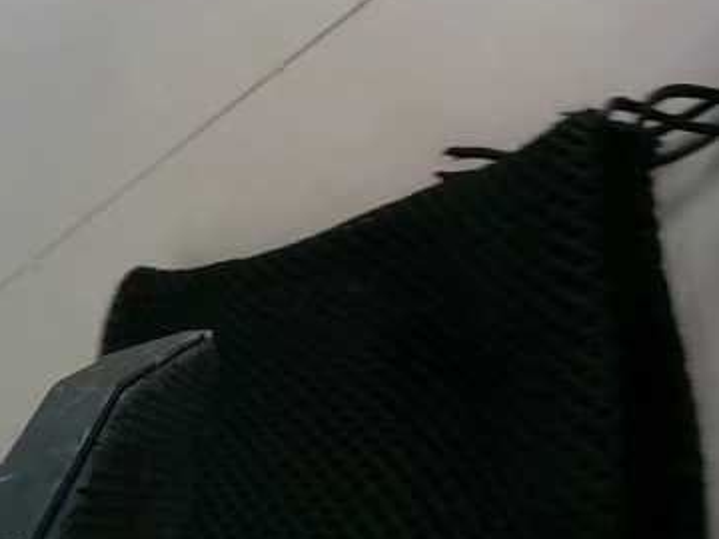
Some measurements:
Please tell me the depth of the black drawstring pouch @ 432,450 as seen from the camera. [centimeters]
14.2 cm
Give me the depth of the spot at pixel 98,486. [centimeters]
6.8 cm
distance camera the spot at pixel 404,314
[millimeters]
156 mm
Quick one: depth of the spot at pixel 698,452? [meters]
0.123 m
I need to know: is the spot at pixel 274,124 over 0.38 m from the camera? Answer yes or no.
no
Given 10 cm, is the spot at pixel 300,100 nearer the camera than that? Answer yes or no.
no
